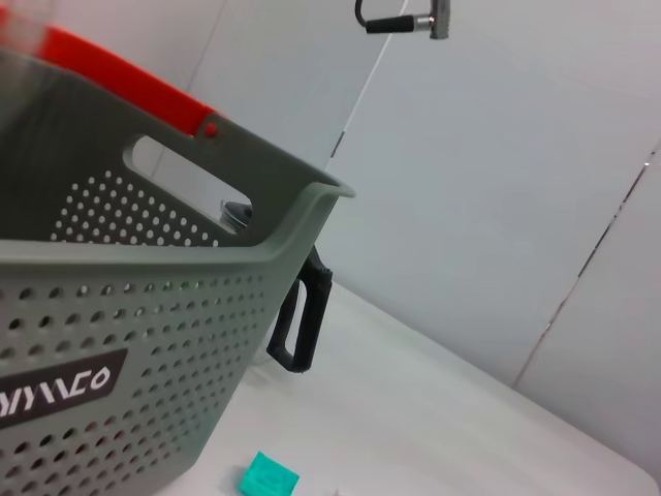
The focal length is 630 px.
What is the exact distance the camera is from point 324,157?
925 mm

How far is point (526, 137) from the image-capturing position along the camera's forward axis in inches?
33.42

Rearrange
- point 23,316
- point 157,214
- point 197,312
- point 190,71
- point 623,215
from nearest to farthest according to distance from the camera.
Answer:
point 23,316
point 197,312
point 157,214
point 190,71
point 623,215

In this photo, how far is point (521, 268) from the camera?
33.97 inches

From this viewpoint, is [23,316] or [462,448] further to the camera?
[462,448]

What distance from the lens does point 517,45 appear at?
0.845 m

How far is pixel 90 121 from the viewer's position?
0.438m

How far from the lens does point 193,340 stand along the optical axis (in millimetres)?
280

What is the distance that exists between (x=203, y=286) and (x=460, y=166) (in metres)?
0.679

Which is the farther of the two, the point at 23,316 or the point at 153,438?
the point at 153,438

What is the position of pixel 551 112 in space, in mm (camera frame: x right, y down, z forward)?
(299, -184, 836)

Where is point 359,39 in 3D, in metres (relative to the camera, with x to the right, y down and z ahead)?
(0.047, -0.279, 0.830)

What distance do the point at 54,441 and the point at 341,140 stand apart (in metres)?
0.759

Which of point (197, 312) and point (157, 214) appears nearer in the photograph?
point (197, 312)

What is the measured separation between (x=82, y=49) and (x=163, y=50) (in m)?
0.114

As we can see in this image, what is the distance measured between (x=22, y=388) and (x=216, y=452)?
22.8 centimetres

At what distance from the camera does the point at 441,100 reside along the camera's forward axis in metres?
0.885

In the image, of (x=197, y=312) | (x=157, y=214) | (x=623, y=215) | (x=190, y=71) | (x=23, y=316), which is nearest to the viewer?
(x=23, y=316)

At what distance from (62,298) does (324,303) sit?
0.339 m

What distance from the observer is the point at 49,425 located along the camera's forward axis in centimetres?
22.3

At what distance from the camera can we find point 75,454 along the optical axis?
246 millimetres

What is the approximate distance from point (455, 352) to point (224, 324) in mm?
658

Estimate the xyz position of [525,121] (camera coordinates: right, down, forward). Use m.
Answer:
(0.269, -0.175, 0.848)
